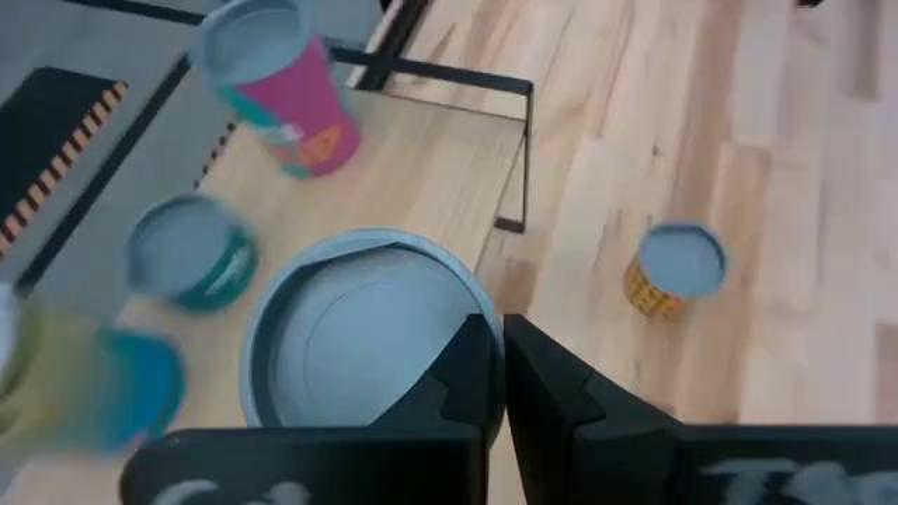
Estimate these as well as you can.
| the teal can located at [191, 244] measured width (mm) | 70 |
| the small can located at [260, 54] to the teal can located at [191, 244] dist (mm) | 109 |
